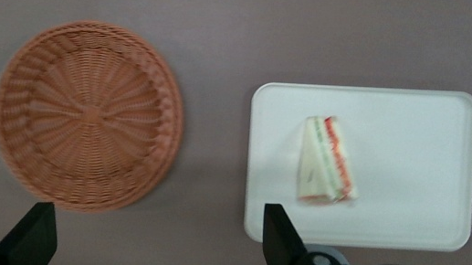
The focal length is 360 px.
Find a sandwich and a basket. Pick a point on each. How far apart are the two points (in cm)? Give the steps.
Sandwich: pixel (325, 161), depth ≈ 55.9 cm
Basket: pixel (88, 117), depth ≈ 57.7 cm
Difference in the image plane ≈ 38.6 cm
Depth difference = 57.7 − 55.9 = 1.8 cm
Distance = √(difference in the image plane² + depth difference²) = √(38.6² + 1.8²) = 38.6 cm
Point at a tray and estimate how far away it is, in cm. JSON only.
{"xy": [404, 218], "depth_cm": 59.3}
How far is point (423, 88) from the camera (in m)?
0.59
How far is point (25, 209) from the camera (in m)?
0.59
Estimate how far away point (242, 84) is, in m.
0.59
